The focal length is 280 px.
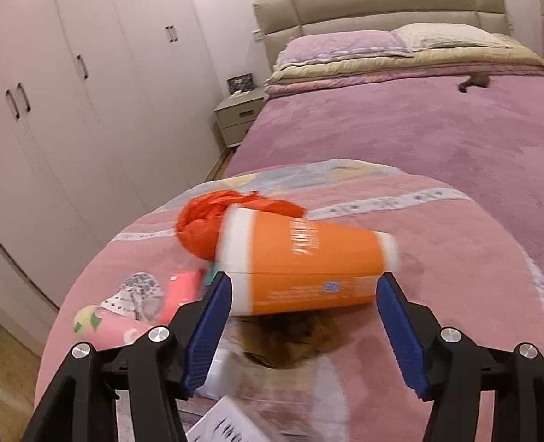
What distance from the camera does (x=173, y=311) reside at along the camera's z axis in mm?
238

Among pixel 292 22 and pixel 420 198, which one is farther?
pixel 292 22

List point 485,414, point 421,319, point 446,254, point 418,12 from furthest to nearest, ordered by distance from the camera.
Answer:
point 418,12 → point 446,254 → point 485,414 → point 421,319

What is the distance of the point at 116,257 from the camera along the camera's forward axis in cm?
35.3

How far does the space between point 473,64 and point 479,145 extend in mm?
865

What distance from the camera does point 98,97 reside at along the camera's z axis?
1036mm

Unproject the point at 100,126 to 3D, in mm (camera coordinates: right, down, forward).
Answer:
(-787, -407, 1068)

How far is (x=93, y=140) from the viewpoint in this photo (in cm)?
103.3

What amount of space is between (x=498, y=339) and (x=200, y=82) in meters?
2.191

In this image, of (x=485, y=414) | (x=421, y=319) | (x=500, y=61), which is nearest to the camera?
(x=421, y=319)

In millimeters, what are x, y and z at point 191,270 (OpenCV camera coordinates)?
(-78, 47, 265)

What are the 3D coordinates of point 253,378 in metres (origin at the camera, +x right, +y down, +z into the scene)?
(-0.017, 0.117, 0.189)

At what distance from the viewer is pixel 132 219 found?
126.5 cm

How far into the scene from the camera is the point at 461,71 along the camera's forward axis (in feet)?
3.447

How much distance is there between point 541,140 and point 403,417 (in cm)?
88.4

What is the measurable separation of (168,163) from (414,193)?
1.531 m

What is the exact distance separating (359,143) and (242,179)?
1.655 feet

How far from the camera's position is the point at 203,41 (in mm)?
1903

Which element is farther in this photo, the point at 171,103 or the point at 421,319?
the point at 171,103

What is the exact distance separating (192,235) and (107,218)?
3.544 ft

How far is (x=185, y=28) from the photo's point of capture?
1659 millimetres

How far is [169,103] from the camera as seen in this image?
156.3cm
